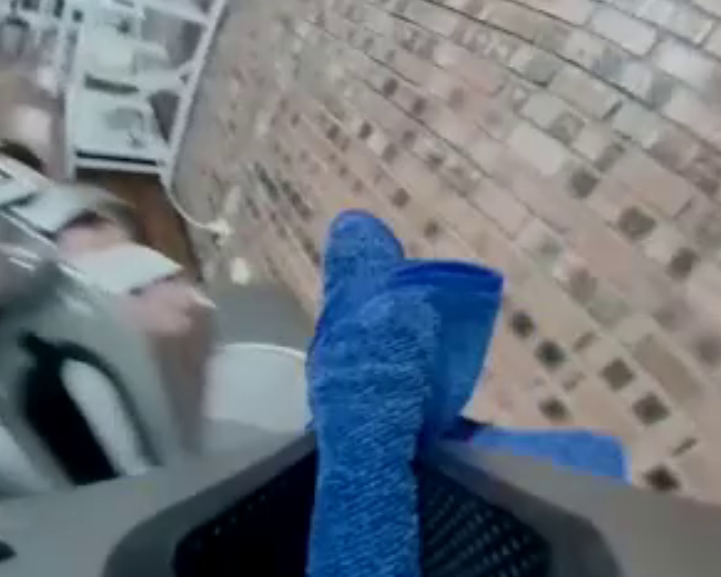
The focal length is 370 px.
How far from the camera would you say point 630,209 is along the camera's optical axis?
0.471 m

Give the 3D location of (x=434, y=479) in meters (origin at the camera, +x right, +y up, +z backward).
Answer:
(0.020, -0.052, -0.096)

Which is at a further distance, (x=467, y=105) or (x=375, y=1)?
(x=375, y=1)

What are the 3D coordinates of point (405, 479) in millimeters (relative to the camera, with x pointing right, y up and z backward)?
(12, -52, -97)

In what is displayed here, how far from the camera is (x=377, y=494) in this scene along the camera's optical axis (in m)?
0.095

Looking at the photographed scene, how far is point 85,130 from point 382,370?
8.316 ft

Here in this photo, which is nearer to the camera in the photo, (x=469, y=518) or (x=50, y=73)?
(x=469, y=518)

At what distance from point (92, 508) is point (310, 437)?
0.057m

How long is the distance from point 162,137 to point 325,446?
2.553m

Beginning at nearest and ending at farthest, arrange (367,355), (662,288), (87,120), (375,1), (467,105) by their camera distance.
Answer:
(367,355)
(662,288)
(467,105)
(375,1)
(87,120)

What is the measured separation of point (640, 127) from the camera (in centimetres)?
44.4

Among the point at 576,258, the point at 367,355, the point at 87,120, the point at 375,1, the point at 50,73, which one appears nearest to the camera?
the point at 367,355

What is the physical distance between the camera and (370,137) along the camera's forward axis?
33.60 inches

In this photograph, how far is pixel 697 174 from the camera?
15.57 inches

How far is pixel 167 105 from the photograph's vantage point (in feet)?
6.638

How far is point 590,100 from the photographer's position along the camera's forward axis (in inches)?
19.34

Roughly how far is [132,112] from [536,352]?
2.691 meters

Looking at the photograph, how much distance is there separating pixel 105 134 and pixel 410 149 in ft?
6.730

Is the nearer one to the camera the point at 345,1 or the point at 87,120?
the point at 345,1

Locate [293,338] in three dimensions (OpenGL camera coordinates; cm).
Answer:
(-13.5, -10.2, -75.1)

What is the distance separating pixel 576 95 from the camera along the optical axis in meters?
0.508

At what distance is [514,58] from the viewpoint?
576 millimetres

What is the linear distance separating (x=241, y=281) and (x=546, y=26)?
48.44 inches
